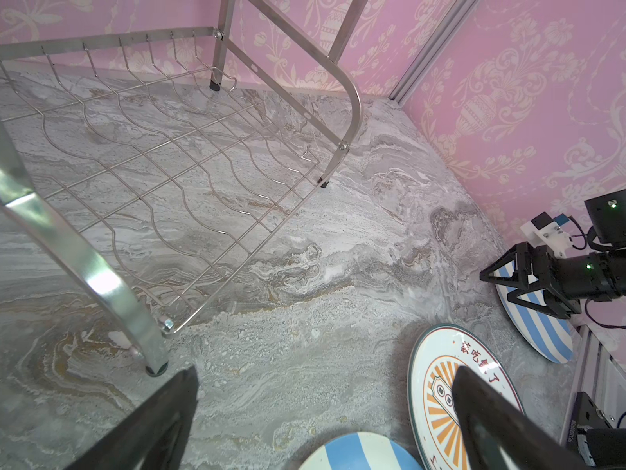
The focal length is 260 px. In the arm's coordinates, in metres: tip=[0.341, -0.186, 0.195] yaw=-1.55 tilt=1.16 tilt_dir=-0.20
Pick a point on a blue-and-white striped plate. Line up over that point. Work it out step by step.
Blue-and-white striped plate: at (360, 451)
Spot straight below the gripper: (225, 419)
Error right in the picture ≈ 0.130 m
Error up in the picture ≈ -0.023 m
Picture right, in the arm's axes = (cos(yaw), sin(yaw)) = (cos(-1.55), sin(-1.55)) = (0.021, -1.000)
Picture up, in the arm's axes = (-sin(yaw), cos(yaw)) = (1.000, 0.021)
Move = error right × picture right + error up × picture up = 0.130 × (0.021, -1.000) + (-0.023) × (1.000, 0.021) = (-0.020, -0.130) m
Goal = tip + move = (0.341, -0.186) + (-0.020, -0.130) = (0.321, -0.316) m
Distance to move = √((-0.020)² + (-0.130)²) = 0.132 m
Lined up to begin with (within 0.02 m)? 0.132 ≥ 0.02, so no
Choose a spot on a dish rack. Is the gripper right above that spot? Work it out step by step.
Dish rack: at (238, 206)
Spot straight below the gripper: (225, 419)
Error right in the picture ≈ -0.031 m (as if seen from straight overhead; perspective puts the point's pixel right of the landing spot)
Error up in the picture ≈ 0.212 m
Picture right, in the arm's axes = (cos(yaw), sin(yaw)) = (cos(-1.55), sin(-1.55)) = (0.021, -1.000)
Picture up, in the arm's axes = (-sin(yaw), cos(yaw)) = (1.000, 0.021)
Move = error right × picture right + error up × picture up = -0.031 × (0.021, -1.000) + 0.212 × (1.000, 0.021) = (0.211, 0.035) m
Goal = tip + move = (0.341, -0.186) + (0.211, 0.035) = (0.552, -0.151) m
Distance to move = √(0.211² + 0.035²) = 0.214 m
Lined up (within 0.02 m)? 0.214 ≥ 0.02, so no
